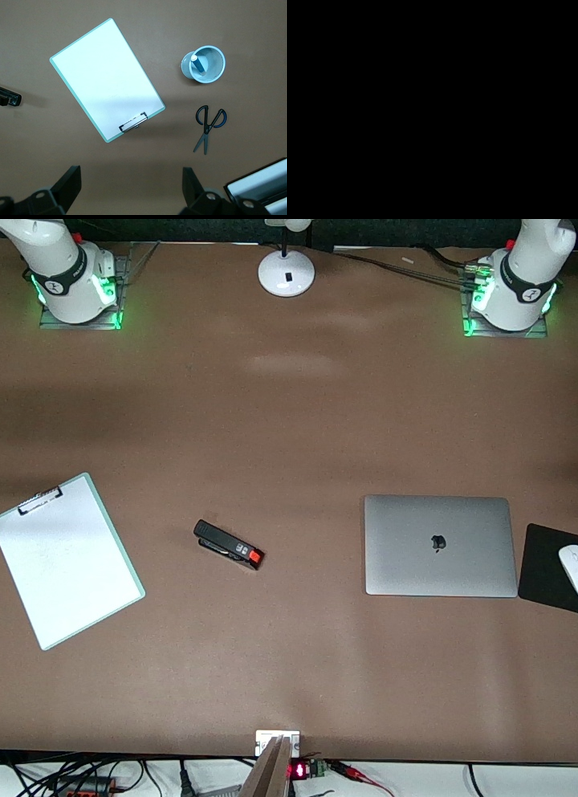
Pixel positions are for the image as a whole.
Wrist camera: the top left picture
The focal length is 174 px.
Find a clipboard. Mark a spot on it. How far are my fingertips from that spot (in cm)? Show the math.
Where the fingertips would meet: pixel (133, 171), depth ≈ 16.4 cm
Clipboard: pixel (105, 79), depth ≈ 52.0 cm
Ahead = object depth − fingertip depth = 52.0 − 16.4 = 35.6 cm
Right of the fingertips ≈ -10.4 cm
Down from the fingertips ≈ -14.7 cm
Straight-line distance = √(ahead² + right² + down²) = √(35.6² + (-10.4)² + (-14.7)²) = 39.9 cm
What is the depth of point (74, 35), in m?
0.497
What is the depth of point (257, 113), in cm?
54.7
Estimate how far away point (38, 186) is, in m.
0.587
